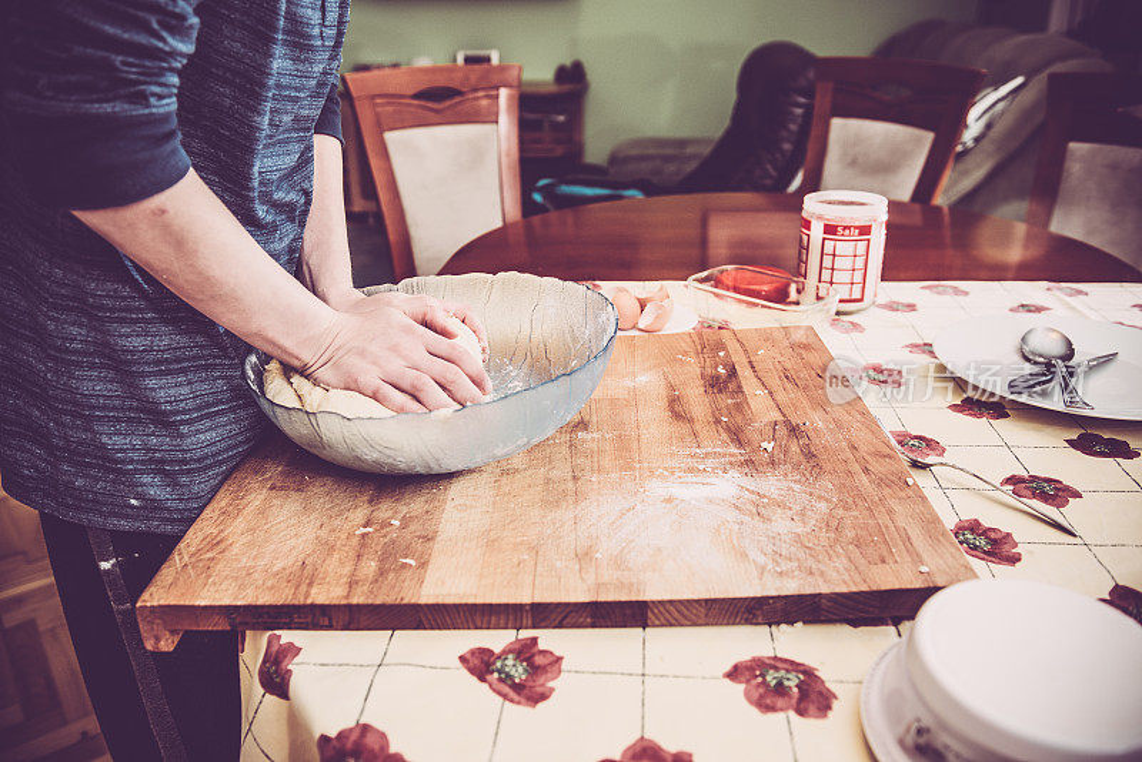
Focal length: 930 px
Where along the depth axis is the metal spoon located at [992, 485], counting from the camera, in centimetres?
It's 75.5 centimetres away.
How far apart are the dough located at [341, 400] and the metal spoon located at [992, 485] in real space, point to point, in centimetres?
Around 52.9 centimetres.
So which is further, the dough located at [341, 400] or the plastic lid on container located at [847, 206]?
the plastic lid on container
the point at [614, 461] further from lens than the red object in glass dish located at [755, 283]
No.
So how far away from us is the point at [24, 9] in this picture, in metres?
Approximately 0.605 metres.
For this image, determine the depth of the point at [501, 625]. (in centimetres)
Looks like 64.4 centimetres.
